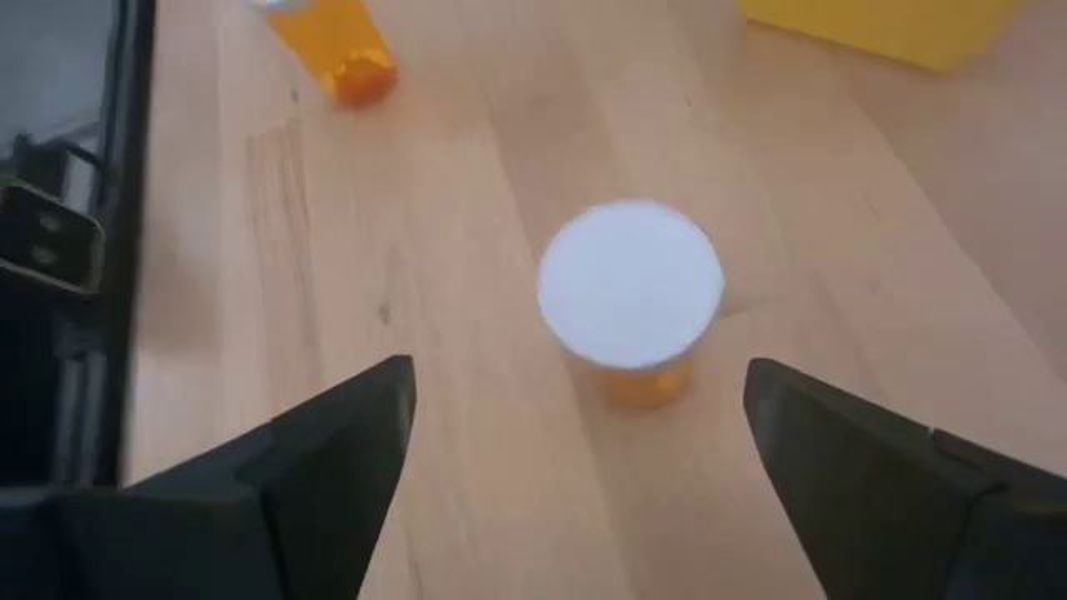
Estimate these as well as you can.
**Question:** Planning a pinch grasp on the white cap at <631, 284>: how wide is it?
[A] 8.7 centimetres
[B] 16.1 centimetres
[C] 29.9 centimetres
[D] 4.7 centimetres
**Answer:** D

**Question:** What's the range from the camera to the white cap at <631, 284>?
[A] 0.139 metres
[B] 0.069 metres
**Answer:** A

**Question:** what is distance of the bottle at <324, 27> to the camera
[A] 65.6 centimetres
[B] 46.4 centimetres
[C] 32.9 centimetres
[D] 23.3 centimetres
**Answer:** D

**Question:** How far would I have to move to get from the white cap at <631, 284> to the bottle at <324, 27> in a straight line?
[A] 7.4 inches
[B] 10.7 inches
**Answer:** A

